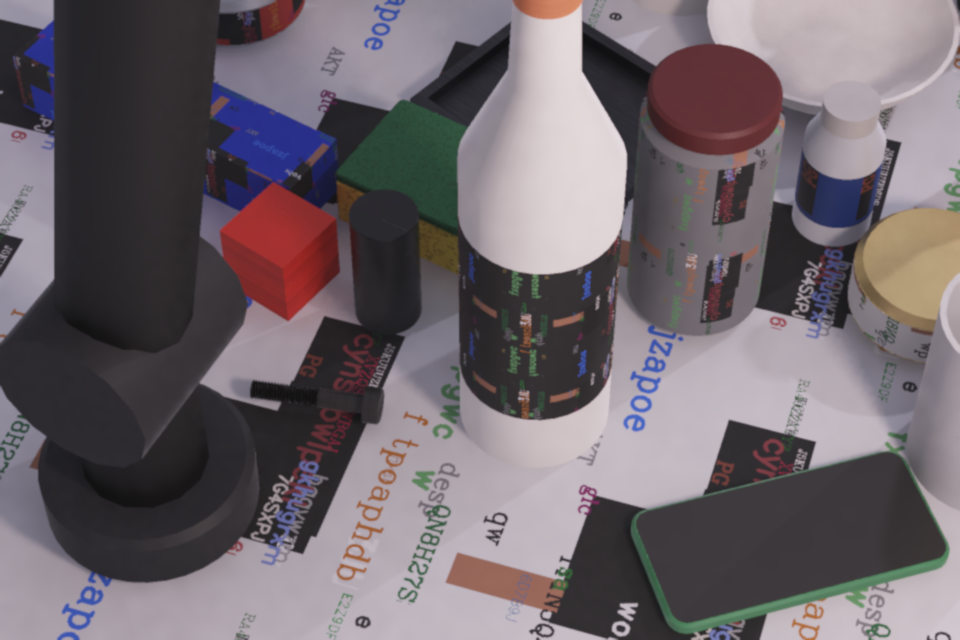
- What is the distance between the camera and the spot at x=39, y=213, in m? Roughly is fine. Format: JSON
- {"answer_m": 1.23}
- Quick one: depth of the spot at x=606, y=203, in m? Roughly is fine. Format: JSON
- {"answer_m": 0.99}
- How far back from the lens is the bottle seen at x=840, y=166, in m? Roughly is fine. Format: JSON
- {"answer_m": 1.17}
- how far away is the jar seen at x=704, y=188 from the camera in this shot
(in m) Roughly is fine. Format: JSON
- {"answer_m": 1.08}
